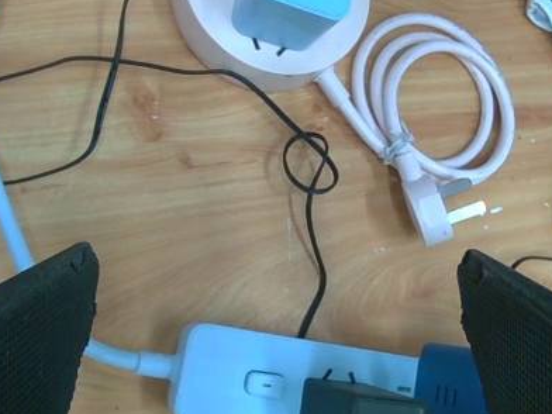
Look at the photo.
### In this picture, how far from the camera is the spot at pixel (424, 254)? Reply in plain English.
0.341 m from the camera.

### What's the distance to the spot at pixel (52, 88) from the camera position? Reply in plain English.
About 0.286 m.

### Of the spot at pixel (485, 200) and the spot at pixel (268, 82), which sits deeper in the scene? Reply in plain English.
Probably the spot at pixel (485, 200).

### What distance is the spot at pixel (118, 185) from the camera at? Reply in plain English.
Depth: 0.291 m.

